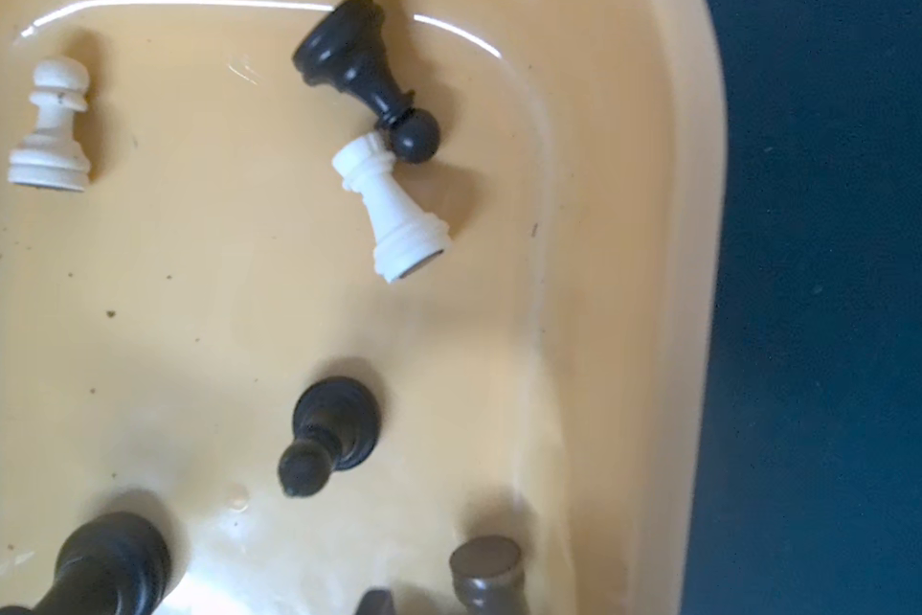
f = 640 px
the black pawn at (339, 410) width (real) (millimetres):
18
